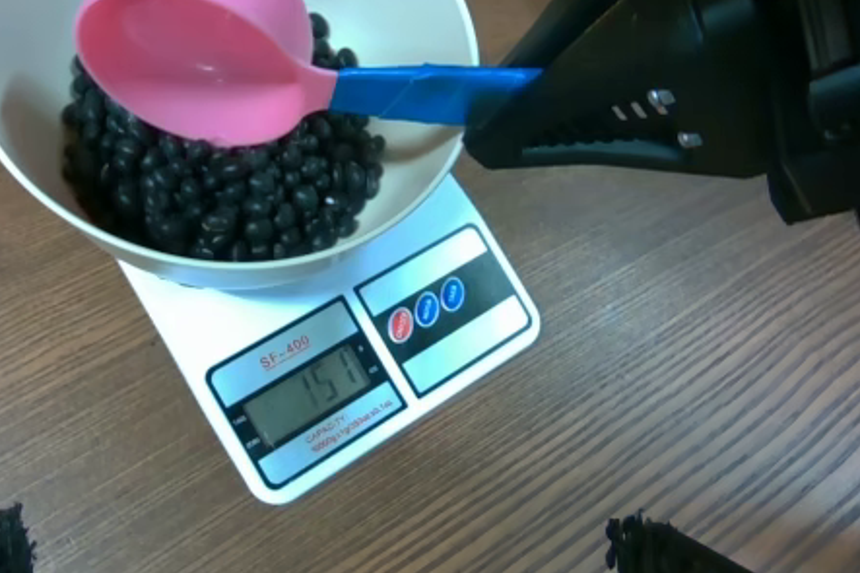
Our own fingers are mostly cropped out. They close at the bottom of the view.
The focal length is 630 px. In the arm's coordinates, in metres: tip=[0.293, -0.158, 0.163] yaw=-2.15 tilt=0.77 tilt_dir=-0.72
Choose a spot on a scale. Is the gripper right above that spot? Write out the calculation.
Scale: pixel (365, 354)
Where the gripper would land: (278, 532)
Offset right in the picture: about 0.034 m
Offset up in the picture: about 0.072 m
Picture right, in the arm's axes = (cos(yaw), sin(yaw)) = (cos(-2.15), sin(-2.15)) = (-0.547, -0.837)
Picture up, in the arm's axes = (-sin(yaw), cos(yaw)) = (0.837, -0.547)
Move = offset right * picture right + offset up * picture up = 0.034 * (-0.547, -0.837) + 0.072 * (0.837, -0.547) = (0.042, -0.068) m
New position = tip + move = (0.293, -0.158) + (0.042, -0.068) = (0.335, -0.226) m
Distance to move = sqrt(0.042^2 + (-0.068)^2) = 0.080 m
Lined up (within 0.02 m)? 0.080 >= 0.02, so no
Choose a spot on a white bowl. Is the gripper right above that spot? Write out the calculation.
White bowl: pixel (6, 140)
Where the gripper would land: (278, 532)
Offset right in the picture: about -0.089 m
Offset up in the picture: about 0.111 m
Picture right, in the arm's axes = (cos(yaw), sin(yaw)) = (cos(-2.15), sin(-2.15)) = (-0.547, -0.837)
Picture up, in the arm's axes = (-sin(yaw), cos(yaw)) = (0.837, -0.547)
Move = offset right * picture right + offset up * picture up = -0.089 * (-0.547, -0.837) + 0.111 * (0.837, -0.547) = (0.142, 0.014) m
New position = tip + move = (0.293, -0.158) + (0.142, 0.014) = (0.435, -0.144) m
Distance to move = sqrt(0.142^2 + 0.014^2) = 0.143 m
Lined up (within 0.02 m)? 0.143 >= 0.02, so no
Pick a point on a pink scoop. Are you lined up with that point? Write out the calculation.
Pink scoop: pixel (200, 57)
Where the gripper would land: (278, 532)
Offset right in the picture: about -0.034 m
Offset up in the picture: about 0.141 m
Picture right, in the arm's axes = (cos(yaw), sin(yaw)) = (cos(-2.15), sin(-2.15)) = (-0.547, -0.837)
Picture up, in the arm's axes = (-sin(yaw), cos(yaw)) = (0.837, -0.547)
Move = offset right * picture right + offset up * picture up = -0.034 * (-0.547, -0.837) + 0.141 * (0.837, -0.547) = (0.137, -0.049) m
New position = tip + move = (0.293, -0.158) + (0.137, -0.049) = (0.430, -0.207) m
Distance to move = sqrt(0.137^2 + (-0.049)^2) = 0.145 m
Lined up (within 0.02 m)? 0.145 >= 0.02, so no
